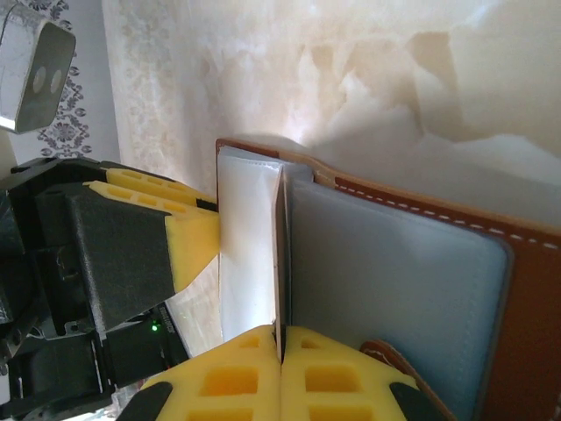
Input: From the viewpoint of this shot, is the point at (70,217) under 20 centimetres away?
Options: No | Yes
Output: Yes
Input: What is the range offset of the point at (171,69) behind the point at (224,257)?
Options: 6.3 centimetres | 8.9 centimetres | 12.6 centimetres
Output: 6.3 centimetres
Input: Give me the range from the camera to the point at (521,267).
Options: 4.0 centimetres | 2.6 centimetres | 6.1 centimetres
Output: 6.1 centimetres
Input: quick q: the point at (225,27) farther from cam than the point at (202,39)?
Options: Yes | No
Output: No
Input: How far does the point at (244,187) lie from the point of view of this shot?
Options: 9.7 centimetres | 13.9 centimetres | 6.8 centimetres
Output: 13.9 centimetres
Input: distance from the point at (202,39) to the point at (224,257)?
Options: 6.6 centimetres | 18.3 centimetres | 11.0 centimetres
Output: 11.0 centimetres
